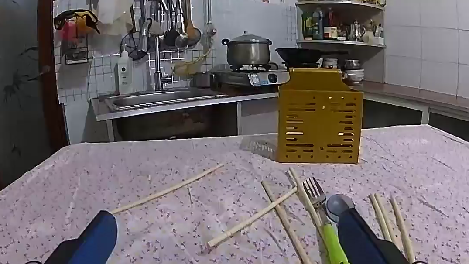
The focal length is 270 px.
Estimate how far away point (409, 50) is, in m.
1.66
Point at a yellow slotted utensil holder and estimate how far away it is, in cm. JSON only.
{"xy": [319, 129], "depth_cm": 44.8}
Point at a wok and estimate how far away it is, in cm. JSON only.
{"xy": [302, 55], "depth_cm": 158.8}
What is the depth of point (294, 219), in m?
0.30
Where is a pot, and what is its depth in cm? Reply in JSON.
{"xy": [248, 49], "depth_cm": 138.7}
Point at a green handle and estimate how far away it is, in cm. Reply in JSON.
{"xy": [326, 231], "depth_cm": 25.4}
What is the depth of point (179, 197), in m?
0.36
